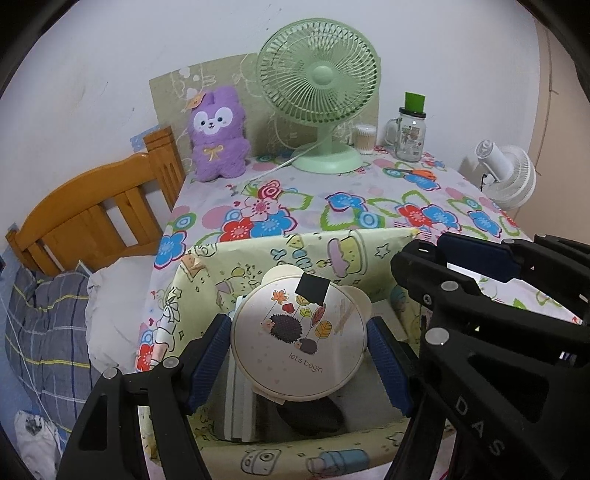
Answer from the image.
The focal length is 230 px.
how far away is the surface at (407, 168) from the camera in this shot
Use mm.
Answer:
The surface at (407, 168) sits about 473 millimetres away.
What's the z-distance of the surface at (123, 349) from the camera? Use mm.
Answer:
Depth: 269 millimetres.
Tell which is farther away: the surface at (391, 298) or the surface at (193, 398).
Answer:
The surface at (391, 298) is more distant.
